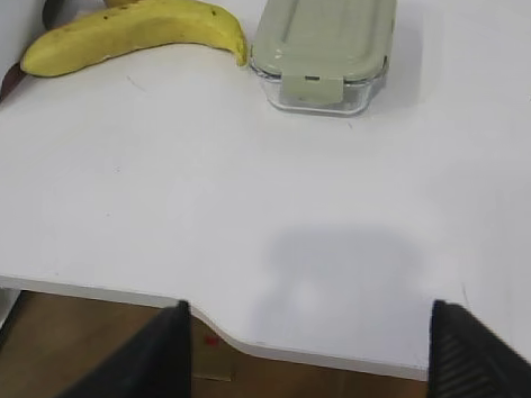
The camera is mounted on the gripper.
How much farther forward along the approach axis is the banana @ <151, 21> than the fingertips?
Options: 42cm | 173cm | 86cm
Answer: 42cm
Operator question: how far should I jog the arm left/right and up/down to center on the banana @ <151, 21>?
Options: 13cm to the left; 3cm up | 13cm to the right; 3cm up | 13cm to the right; 3cm down | 13cm to the left; 3cm down
Answer: 13cm to the left; 3cm up
